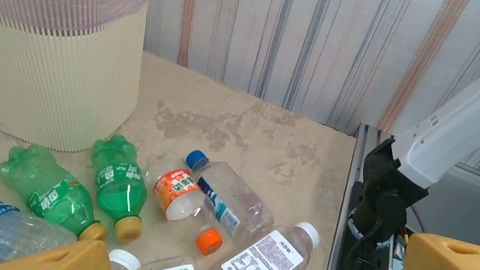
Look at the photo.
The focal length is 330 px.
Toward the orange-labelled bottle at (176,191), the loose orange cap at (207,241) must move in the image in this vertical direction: up.
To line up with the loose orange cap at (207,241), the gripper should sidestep left.
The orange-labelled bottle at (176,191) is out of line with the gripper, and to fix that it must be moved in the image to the right.
